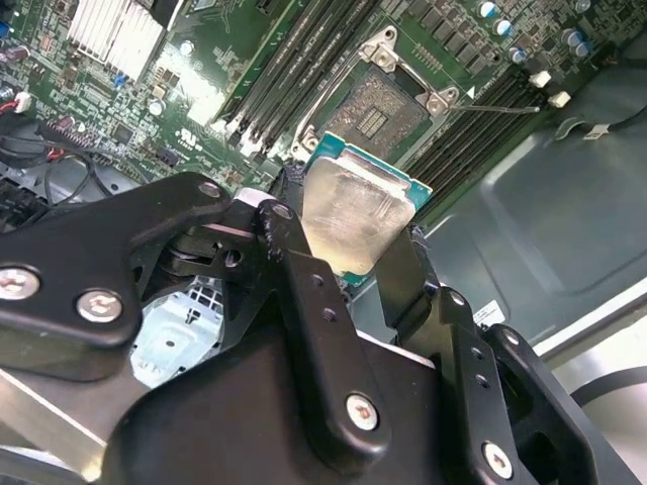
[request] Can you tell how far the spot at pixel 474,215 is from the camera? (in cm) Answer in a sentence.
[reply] The distance from the camera to the spot at pixel 474,215 is 28.0 centimetres.
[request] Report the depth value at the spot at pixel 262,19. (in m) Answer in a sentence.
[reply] Looking through the camera, the spot at pixel 262,19 is about 0.237 metres away.
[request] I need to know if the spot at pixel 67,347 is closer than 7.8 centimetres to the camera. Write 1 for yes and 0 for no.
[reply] 1
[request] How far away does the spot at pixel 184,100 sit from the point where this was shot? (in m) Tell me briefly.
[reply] The spot at pixel 184,100 sits 0.264 metres from the camera.
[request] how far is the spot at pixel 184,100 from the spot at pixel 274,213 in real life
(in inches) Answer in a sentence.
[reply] The direct distance between the spot at pixel 274,213 and the spot at pixel 184,100 works out to 7.6 inches.
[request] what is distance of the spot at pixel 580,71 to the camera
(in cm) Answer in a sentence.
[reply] From the lens, the spot at pixel 580,71 is about 25.1 centimetres away.
